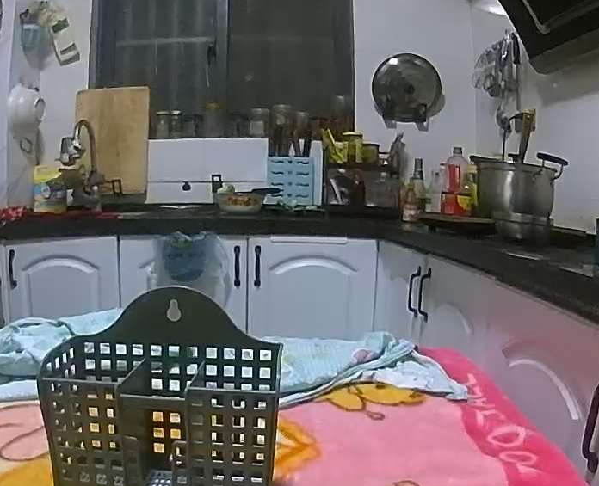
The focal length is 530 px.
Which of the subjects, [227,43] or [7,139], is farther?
[227,43]

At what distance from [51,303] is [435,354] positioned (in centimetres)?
129.0

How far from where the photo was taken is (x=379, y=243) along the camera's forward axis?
1.662 meters

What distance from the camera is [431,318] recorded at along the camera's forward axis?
117.0 cm

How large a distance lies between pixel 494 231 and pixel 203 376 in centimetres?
95.2

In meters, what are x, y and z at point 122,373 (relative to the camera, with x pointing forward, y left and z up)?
(0.408, 0.145, -0.105)

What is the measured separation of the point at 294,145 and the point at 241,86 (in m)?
0.376

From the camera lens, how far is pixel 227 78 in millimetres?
2265

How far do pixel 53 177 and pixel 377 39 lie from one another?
148.0cm

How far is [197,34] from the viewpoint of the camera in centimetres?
229.7

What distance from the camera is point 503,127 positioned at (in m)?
1.933

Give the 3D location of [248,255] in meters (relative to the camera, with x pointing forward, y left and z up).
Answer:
(1.642, 0.158, -0.037)

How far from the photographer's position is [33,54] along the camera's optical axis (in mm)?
1968

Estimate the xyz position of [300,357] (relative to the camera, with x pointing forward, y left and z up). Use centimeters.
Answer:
(67.9, -0.2, -14.8)

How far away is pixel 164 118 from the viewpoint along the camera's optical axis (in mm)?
2185

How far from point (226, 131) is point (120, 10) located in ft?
2.754

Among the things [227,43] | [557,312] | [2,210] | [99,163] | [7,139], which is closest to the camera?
[557,312]

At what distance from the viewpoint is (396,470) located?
432 mm

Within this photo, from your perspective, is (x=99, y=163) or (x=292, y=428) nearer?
(x=292, y=428)

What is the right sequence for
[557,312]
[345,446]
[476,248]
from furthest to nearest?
[476,248]
[557,312]
[345,446]

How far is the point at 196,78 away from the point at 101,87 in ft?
1.387

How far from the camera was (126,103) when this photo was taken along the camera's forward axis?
2091 mm

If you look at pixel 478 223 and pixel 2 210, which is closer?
pixel 478 223
